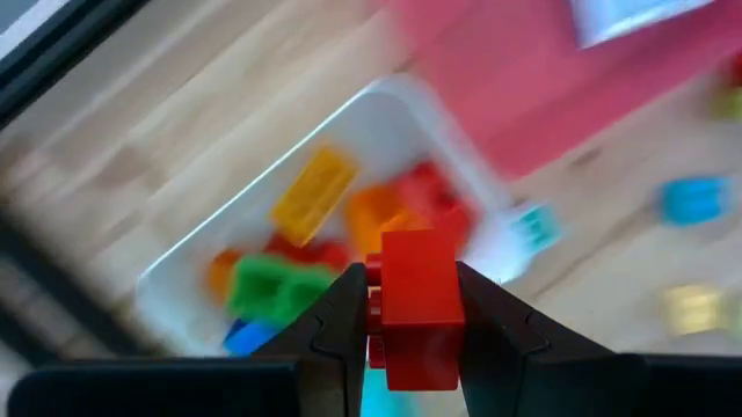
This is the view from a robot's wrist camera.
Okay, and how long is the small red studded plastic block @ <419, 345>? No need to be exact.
I'd guess 0.04 meters.

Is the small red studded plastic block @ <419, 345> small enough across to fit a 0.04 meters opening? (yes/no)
Yes.

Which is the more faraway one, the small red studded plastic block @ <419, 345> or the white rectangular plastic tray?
The white rectangular plastic tray, I'd say.

